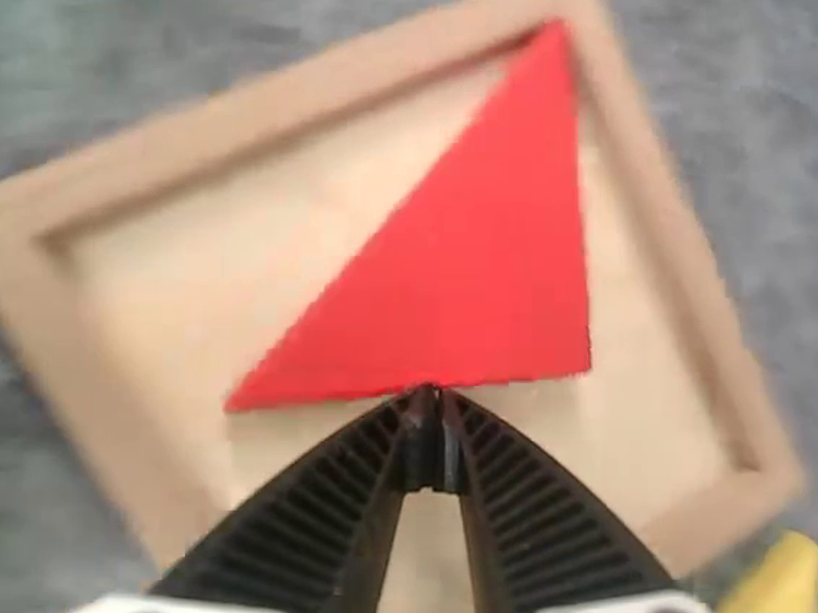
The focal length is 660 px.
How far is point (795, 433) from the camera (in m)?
0.158
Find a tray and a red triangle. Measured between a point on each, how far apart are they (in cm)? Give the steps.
Tray: at (291, 93), depth: about 12.4 cm
Red triangle: at (463, 281), depth: about 13.1 cm
Difference across the image: about 4.8 cm
Depth difference = 13.1 - 12.4 = 0.7 cm
Total distance = sqrt(difference across the image^2 + depth difference^2) = sqrt(4.8^2 + 0.7^2) = 4.9 cm
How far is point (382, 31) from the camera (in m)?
0.128
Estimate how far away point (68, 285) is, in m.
0.116
